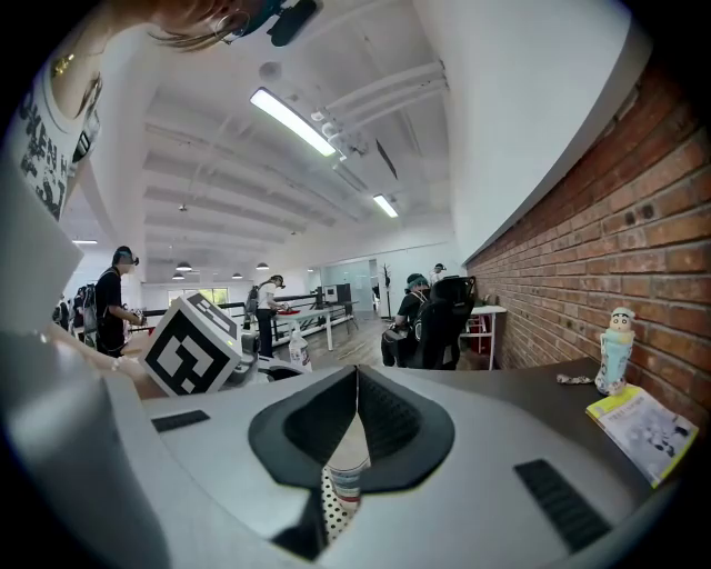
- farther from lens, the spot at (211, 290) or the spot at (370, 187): spot at (211, 290)
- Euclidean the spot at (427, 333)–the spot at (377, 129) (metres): 2.7
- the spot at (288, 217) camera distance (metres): 4.9
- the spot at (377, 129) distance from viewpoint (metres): 1.9
